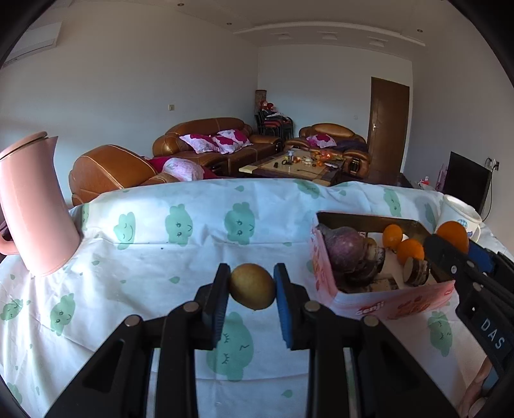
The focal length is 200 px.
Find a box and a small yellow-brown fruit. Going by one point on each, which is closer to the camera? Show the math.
Box: at (400, 302), depth ≈ 13.9 cm
Small yellow-brown fruit: at (250, 286), depth ≈ 10.1 cm
Comparison: 10.1 < 13.9
Closer to the camera: small yellow-brown fruit
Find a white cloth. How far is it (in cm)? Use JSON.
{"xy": [156, 243], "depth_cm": 27.1}
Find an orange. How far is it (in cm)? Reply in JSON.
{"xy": [407, 249], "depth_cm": 20.9}
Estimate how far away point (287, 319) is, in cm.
7.5
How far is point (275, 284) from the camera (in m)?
0.107
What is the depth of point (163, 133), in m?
2.368
